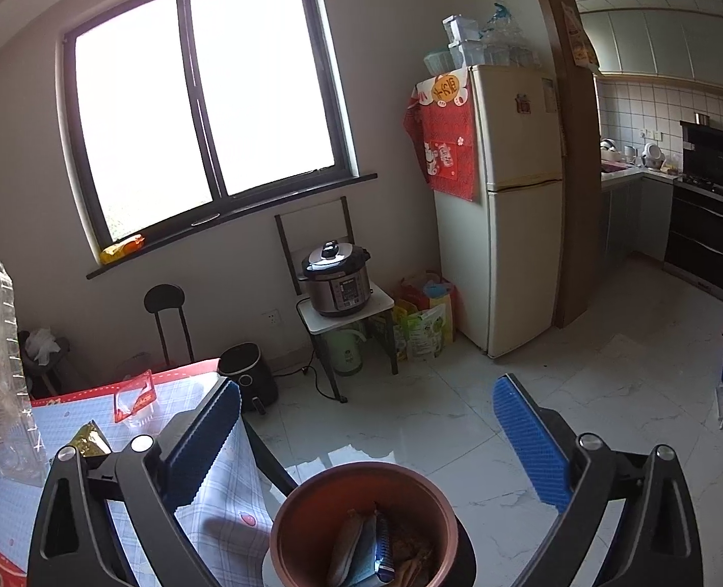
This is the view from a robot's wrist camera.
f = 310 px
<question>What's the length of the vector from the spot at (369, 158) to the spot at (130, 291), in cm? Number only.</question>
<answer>140.6</answer>
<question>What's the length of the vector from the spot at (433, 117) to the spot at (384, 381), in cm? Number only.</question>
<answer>131.3</answer>
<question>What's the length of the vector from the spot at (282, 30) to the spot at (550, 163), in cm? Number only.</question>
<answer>150.8</answer>
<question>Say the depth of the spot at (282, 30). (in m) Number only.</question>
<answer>1.181</answer>
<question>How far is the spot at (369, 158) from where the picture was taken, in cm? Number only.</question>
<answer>149.3</answer>
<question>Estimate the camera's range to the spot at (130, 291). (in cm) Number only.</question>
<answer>126.7</answer>
